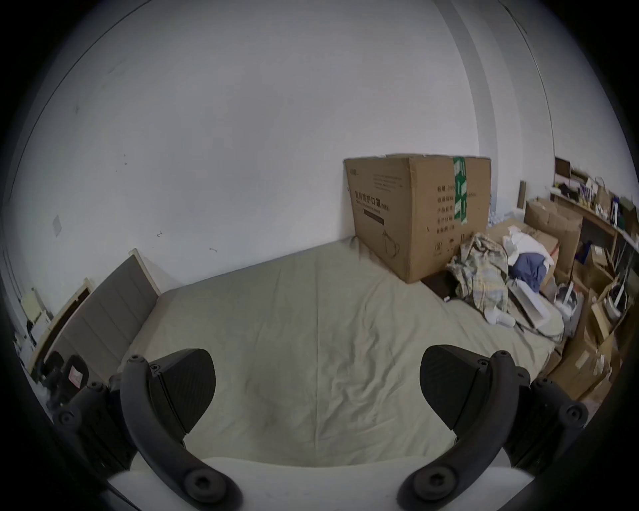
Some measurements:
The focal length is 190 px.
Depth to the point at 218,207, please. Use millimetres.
~973 mm.
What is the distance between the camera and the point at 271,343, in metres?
~0.594 m.
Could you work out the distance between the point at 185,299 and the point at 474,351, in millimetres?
~1378 mm.
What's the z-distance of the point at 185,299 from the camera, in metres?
~0.933 m.
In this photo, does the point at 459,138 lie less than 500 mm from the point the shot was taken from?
No.
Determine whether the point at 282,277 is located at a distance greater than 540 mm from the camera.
Yes.
